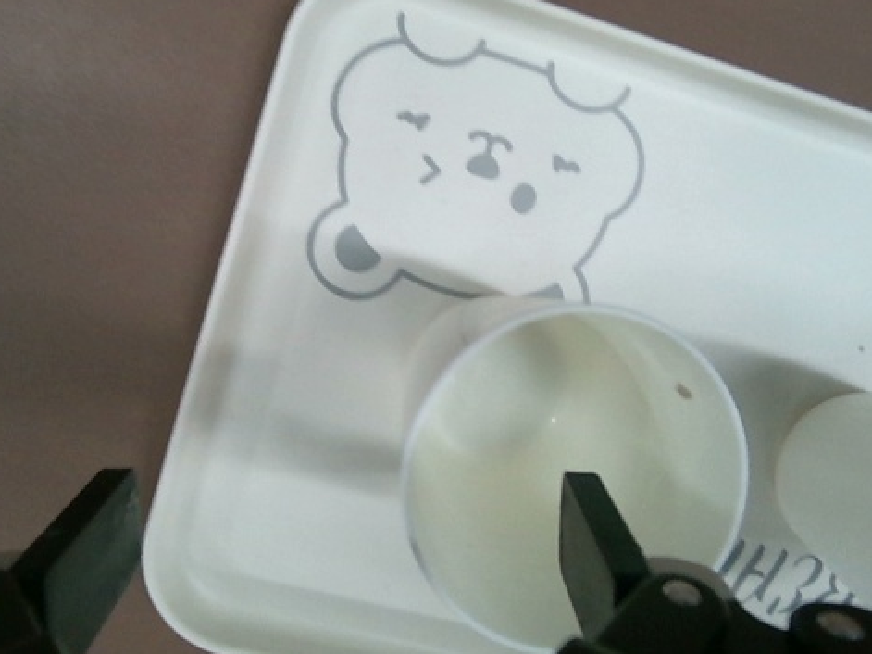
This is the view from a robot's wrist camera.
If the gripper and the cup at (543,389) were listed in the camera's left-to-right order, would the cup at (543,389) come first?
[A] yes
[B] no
B
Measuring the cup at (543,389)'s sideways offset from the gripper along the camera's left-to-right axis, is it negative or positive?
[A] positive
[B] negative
A
